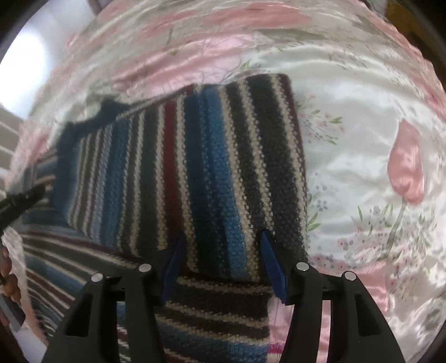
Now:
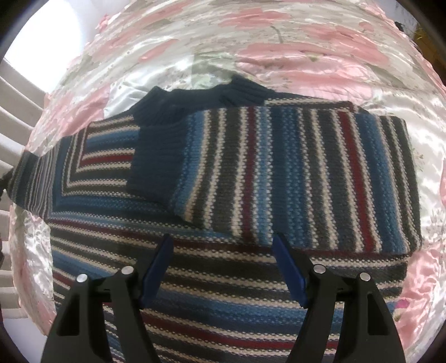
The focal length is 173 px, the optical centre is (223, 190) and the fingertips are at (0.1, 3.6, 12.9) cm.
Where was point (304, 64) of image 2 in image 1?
[165, 61]
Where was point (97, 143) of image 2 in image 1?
[42, 171]
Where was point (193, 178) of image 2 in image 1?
[73, 193]
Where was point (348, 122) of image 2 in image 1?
[173, 111]
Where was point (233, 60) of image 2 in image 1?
[110, 84]
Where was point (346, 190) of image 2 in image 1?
[154, 195]
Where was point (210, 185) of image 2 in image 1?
[78, 199]
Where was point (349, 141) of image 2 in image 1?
[168, 135]
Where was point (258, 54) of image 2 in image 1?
[126, 71]
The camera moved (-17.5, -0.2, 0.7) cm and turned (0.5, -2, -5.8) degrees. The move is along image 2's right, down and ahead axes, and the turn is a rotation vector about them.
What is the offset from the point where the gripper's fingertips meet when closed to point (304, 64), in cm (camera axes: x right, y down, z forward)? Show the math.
In image 1: (165, 61)
Lens distortion: too large to triangulate
Estimated depth ≈ 17.9 cm
Right of the camera ≈ 11.7 cm
Down from the camera ≈ -18.3 cm
From the fingertips = (right, down, depth) - fingertips = (11.7, -18.3, 17.9) - (0.1, 3.6, 12.9) = (11.6, -21.9, 5.0) cm
Is that point where the fingertips would close? no
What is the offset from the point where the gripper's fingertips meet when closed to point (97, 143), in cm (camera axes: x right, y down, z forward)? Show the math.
In image 1: (42, 171)
Lens distortion: too large to triangulate
Estimated depth ≈ 21.6 cm
Right of the camera ≈ -20.2 cm
Down from the camera ≈ -7.5 cm
From the fingertips = (right, down, depth) - fingertips = (-20.2, -7.5, 21.6) - (0.1, 3.6, 12.9) = (-20.3, -11.1, 8.7) cm
Is that point where the fingertips would close? no
